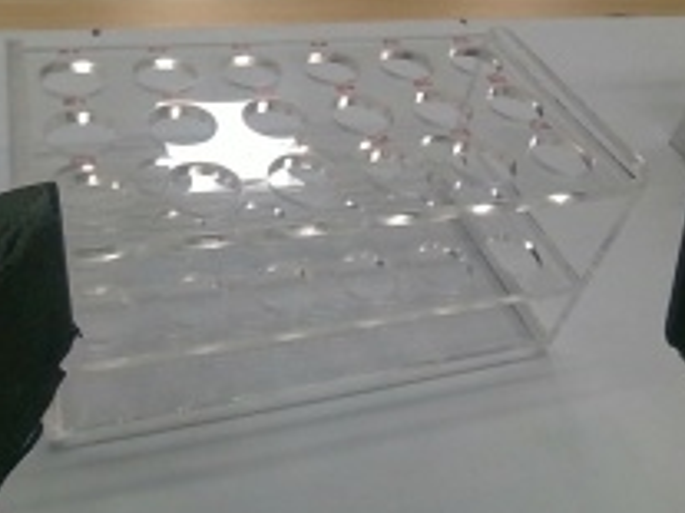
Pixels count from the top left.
Distance from camera: which is greater, the surface at column 193, row 61 or the surface at column 124, row 210? Reply in plain English.
Answer:
Seen from the camera, of the surface at column 193, row 61 and the surface at column 124, row 210 the further one is the surface at column 193, row 61.
How much distance separates the camera from the surface at column 134, row 339? Round it. Reply in plain English.
Answer:
Along the camera's viewing axis, the surface at column 134, row 339 is 7 inches out.
I want to know how far the surface at column 368, row 97 is from the camera. Round it. Reply in plain English.
Answer:
The distance between the camera and the surface at column 368, row 97 comes out to 8 inches.
I'd like the distance from the camera to the surface at column 18, row 471. Round it. Reply in plain English.
Answer:
The depth of the surface at column 18, row 471 is 7 inches.
What distance is the surface at column 421, row 97 from the camera at? Round it. Reply in plain English.
Answer:
Relative to the camera, the surface at column 421, row 97 sits at a depth of 8 inches.
